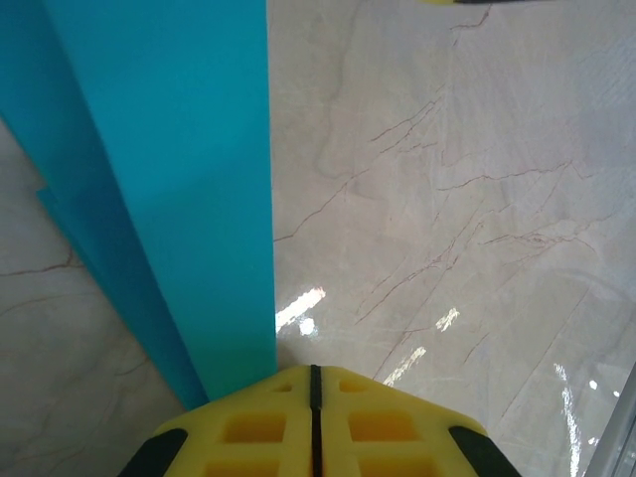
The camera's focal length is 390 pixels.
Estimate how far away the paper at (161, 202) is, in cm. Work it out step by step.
Real size ≈ 3.9 cm
Opposite edges: (45, 206), (272, 199)
Size in pixels = √((272 − 45)² + (206 − 199)²) = 227 px
Distance from the camera = focal length × real size ÷ size in pixels = 390 × 3.9 ÷ 227 = 6.7 cm
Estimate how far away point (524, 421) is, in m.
0.165
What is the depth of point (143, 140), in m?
0.063
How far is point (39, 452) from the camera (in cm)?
6.3
